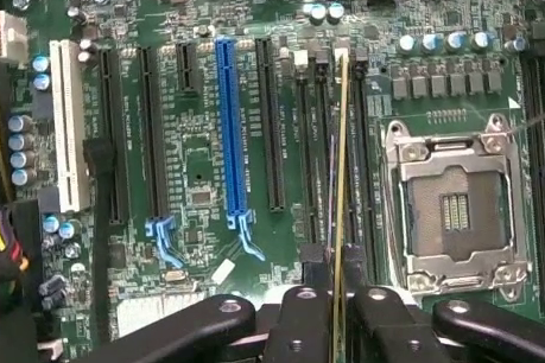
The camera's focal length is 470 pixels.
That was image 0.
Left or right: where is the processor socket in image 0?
right
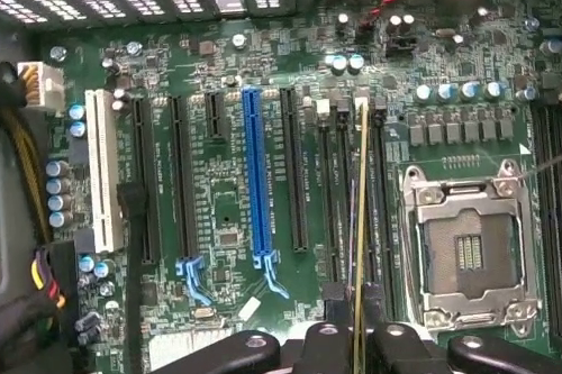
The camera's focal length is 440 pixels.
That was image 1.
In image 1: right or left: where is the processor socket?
right
